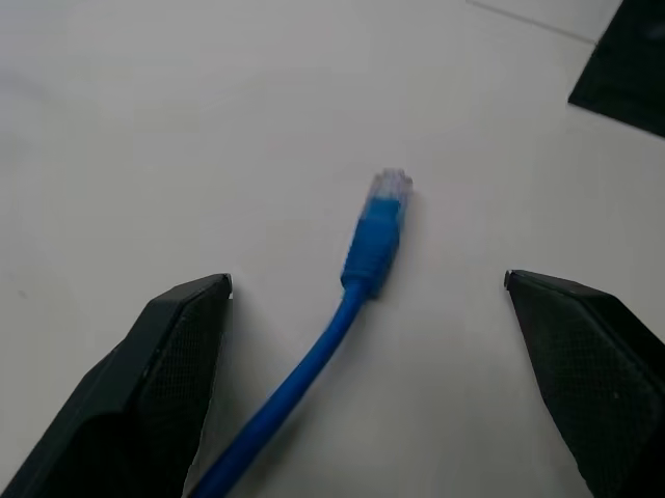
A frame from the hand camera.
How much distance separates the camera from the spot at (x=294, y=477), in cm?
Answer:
8.4 cm
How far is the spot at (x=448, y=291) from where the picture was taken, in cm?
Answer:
10.8 cm
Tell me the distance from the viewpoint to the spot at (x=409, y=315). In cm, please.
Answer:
10.4 cm
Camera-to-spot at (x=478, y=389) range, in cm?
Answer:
9.3 cm
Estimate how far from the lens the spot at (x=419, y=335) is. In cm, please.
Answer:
10.1 cm
